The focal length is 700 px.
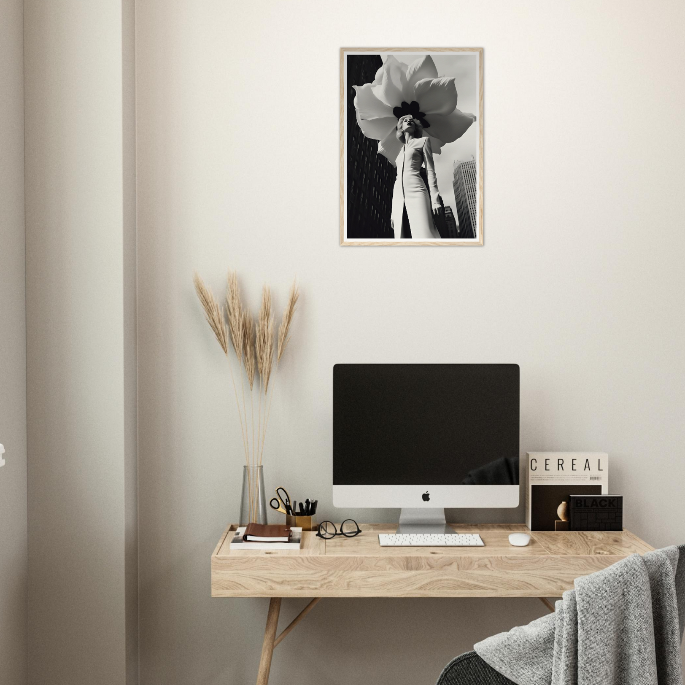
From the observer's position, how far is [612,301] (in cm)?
224

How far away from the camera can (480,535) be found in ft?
6.72

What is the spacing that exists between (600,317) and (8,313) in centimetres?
177

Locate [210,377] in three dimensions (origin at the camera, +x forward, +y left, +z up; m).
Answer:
(2.23, 0.42, -0.11)

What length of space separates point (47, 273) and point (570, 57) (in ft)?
5.68

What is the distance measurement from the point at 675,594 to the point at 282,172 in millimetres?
1586

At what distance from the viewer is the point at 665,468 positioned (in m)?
2.24

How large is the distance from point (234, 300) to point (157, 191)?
44cm

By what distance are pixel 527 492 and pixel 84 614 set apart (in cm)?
137

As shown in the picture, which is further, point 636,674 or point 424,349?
point 424,349

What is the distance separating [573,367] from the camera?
224 centimetres

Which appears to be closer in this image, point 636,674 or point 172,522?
point 636,674

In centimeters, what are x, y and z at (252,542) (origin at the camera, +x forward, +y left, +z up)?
(192, 25, -55)

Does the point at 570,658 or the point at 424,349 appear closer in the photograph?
the point at 570,658

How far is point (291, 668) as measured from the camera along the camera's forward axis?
87.0 inches

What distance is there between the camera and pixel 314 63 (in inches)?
88.1

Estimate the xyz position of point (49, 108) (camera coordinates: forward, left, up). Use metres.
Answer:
(2.06, 0.85, 0.68)

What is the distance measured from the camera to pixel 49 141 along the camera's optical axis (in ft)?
6.74

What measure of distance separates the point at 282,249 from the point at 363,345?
397mm

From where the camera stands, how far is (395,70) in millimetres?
2240

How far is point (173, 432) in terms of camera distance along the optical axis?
2218 mm
